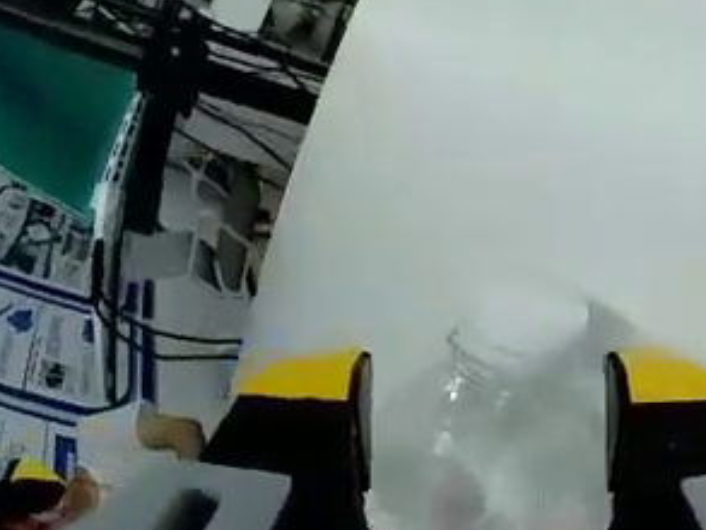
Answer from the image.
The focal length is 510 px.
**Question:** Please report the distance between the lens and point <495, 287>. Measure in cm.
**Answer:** 17.8 centimeters

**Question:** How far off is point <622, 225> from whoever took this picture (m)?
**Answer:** 0.129 meters

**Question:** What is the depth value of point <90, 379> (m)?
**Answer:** 2.075 meters

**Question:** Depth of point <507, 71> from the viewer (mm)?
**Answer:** 185 millimeters

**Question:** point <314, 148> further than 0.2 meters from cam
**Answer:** Yep

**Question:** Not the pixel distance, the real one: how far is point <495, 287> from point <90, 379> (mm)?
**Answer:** 2351 millimeters

